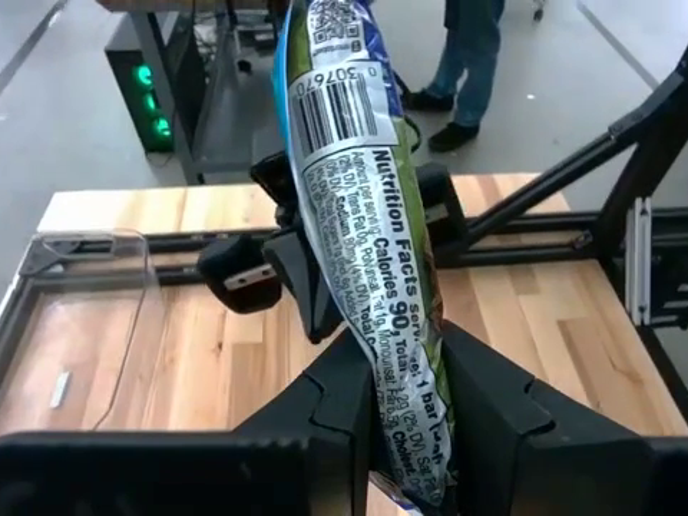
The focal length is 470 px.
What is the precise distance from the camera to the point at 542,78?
8.473 ft

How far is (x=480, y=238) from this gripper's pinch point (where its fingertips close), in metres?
0.531

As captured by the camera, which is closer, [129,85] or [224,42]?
[129,85]

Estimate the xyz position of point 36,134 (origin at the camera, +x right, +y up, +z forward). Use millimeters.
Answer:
(-1430, 578, 2232)

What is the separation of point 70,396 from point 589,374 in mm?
577

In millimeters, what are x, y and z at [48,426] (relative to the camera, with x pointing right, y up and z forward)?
(-305, -174, 491)

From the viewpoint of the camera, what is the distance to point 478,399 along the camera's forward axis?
69 millimetres

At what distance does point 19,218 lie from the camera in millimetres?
1865

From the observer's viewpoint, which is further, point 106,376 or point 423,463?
point 106,376

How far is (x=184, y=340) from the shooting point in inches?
22.22

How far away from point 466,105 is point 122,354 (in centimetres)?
189.2

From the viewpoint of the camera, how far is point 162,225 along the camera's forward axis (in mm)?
678

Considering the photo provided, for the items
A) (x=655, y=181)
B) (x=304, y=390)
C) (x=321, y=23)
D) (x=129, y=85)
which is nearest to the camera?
(x=304, y=390)

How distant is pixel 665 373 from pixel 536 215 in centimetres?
25.8

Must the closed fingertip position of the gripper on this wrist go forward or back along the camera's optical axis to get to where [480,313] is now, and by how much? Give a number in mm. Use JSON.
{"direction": "forward", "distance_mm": 469}

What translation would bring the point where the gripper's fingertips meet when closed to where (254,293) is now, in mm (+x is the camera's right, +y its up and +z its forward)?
(-86, -8, 264)

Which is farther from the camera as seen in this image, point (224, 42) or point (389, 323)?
point (224, 42)

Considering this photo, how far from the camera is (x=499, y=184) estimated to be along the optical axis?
74.2 centimetres

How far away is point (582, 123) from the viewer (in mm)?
2265

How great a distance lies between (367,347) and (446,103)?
2400 mm

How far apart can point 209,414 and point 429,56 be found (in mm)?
2647

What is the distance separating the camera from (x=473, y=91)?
2.011m

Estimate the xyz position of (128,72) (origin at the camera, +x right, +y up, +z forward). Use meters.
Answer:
(-0.807, 0.697, 1.783)

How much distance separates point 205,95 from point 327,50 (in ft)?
6.538

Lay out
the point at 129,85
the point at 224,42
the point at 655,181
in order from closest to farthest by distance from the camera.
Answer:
1. the point at 655,181
2. the point at 129,85
3. the point at 224,42

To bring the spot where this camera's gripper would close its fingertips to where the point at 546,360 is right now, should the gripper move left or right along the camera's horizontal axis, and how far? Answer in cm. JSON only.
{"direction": "right", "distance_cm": 22.2}

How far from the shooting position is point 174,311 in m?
0.592
